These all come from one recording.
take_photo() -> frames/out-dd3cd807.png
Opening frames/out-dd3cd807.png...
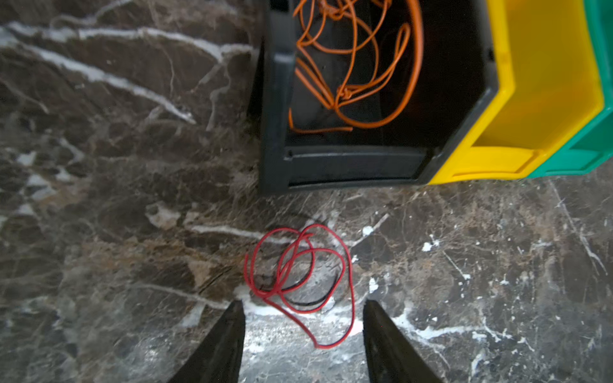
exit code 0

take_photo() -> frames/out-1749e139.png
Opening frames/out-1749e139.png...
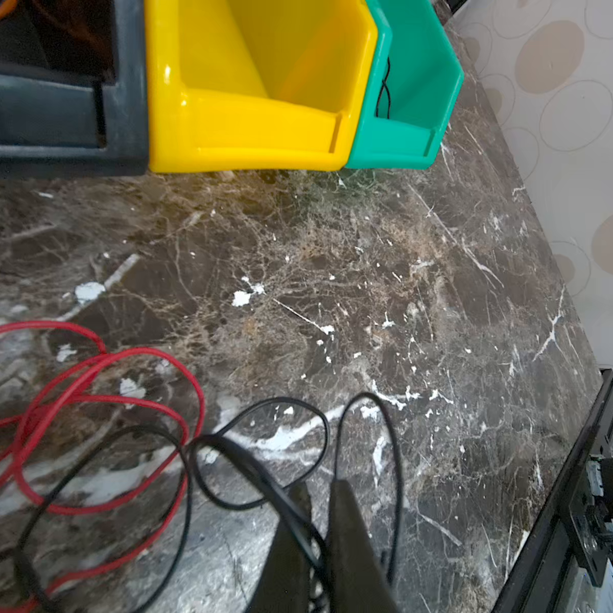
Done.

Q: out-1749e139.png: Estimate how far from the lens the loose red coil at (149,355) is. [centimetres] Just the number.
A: 13.8
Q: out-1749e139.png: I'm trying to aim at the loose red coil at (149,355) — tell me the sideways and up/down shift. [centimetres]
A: 6.7 to the left and 0.9 up
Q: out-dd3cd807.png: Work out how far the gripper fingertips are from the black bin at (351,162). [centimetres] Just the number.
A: 7.7
